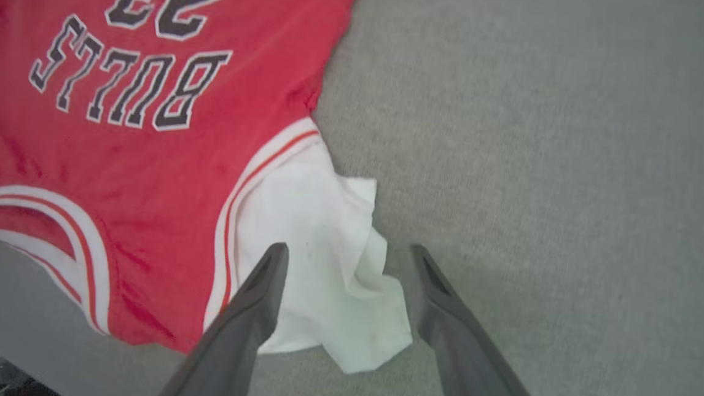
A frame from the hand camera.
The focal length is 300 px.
Checking: how far is pixel <284, 134> from pixel <626, 27>, in cm? Roughly is fine. 27 cm
Pixel <123, 327> and pixel <671, 314>: distance, in cm? Roughly is fine. 32 cm
how far pixel <520, 116> from pixel <567, 353>
[cm] Roughly is fine. 14 cm
